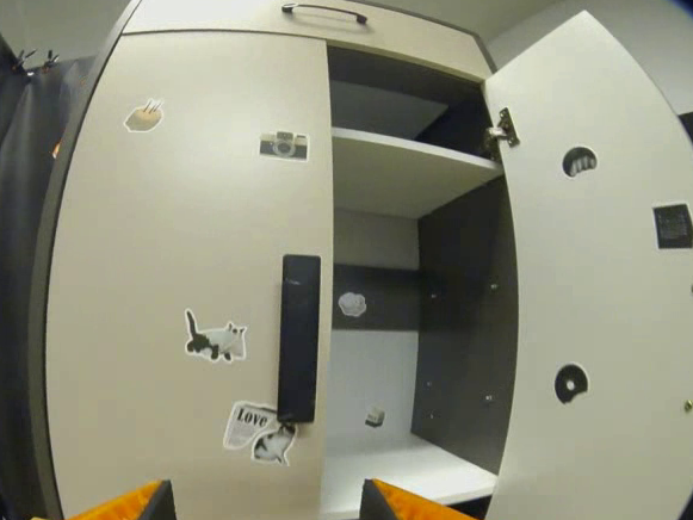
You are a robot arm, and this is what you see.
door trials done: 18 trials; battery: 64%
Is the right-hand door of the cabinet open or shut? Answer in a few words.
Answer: It is open.
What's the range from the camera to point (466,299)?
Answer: Approx. 20.6 inches.
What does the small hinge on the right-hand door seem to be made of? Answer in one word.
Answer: Metal
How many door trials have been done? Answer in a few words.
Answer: 18 trials
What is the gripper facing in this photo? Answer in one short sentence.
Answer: It is facing a pale cabinet with dark edges and stickers on it.
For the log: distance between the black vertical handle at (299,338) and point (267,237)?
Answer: Approx. 3.9 inches.
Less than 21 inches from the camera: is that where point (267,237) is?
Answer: Yes.
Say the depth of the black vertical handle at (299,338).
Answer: Approx. 10.8 inches.
